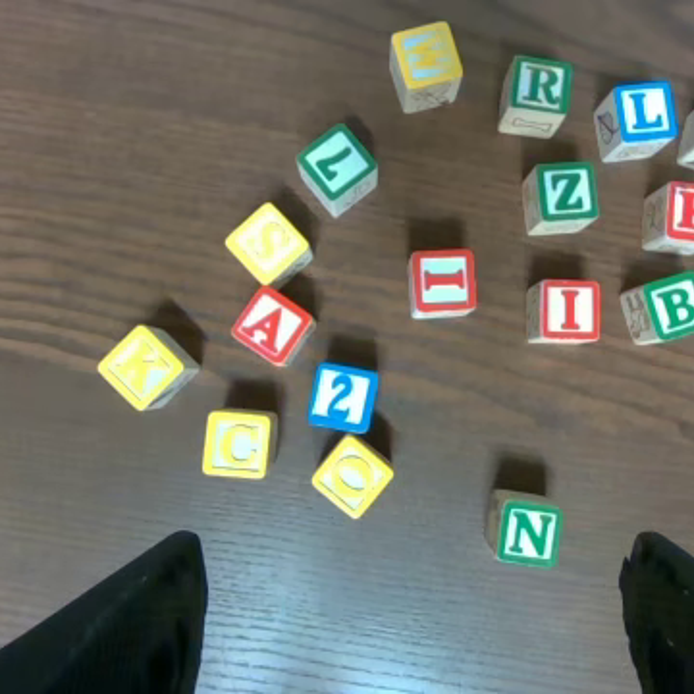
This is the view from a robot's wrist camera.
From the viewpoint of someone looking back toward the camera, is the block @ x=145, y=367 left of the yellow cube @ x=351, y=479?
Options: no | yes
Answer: no
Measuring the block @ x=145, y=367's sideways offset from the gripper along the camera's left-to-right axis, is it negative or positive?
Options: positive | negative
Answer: negative
